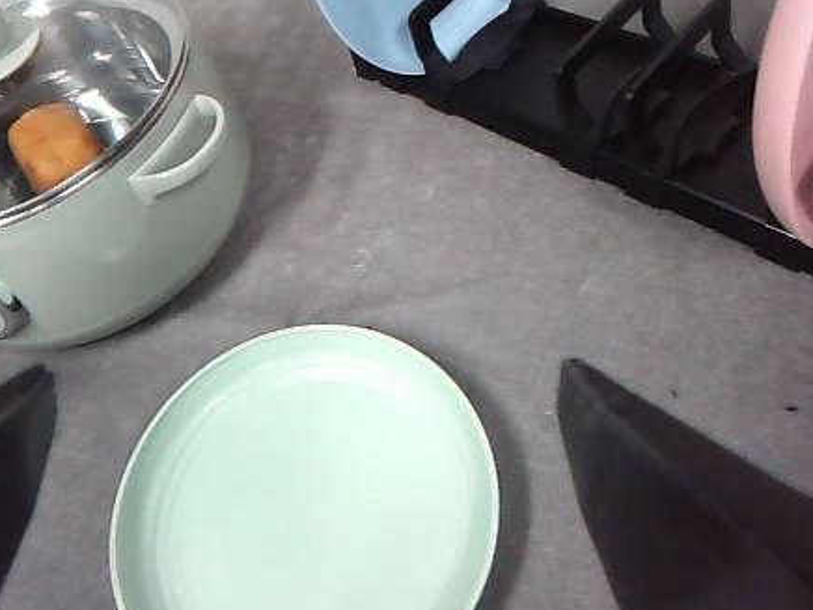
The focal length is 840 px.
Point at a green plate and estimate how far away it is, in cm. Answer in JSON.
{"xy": [310, 493], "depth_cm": 44.4}
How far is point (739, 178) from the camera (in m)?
0.500
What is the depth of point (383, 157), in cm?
60.1
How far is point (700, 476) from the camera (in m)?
0.091
